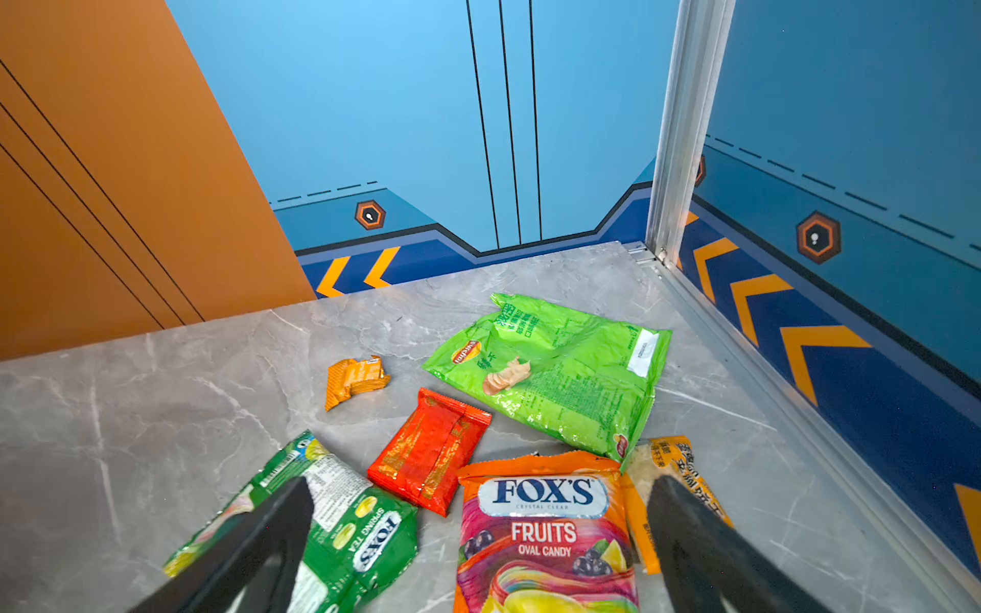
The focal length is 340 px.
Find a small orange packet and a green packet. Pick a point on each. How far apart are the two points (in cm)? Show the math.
Small orange packet: pixel (434, 443), depth ≈ 32.9 cm
Green packet: pixel (567, 369), depth ≈ 35.8 cm
Offset across the image ≈ 14.8 cm
Depth offset = 35.8 − 32.9 = 2.9 cm
Straight-line distance = √(offset across the image² + depth offset²) = √(14.8² + 2.9²) = 15.1 cm
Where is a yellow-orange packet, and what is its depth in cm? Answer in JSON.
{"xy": [662, 456], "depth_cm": 28.9}
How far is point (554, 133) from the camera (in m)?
0.48
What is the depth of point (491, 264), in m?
0.59
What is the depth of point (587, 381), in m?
0.35
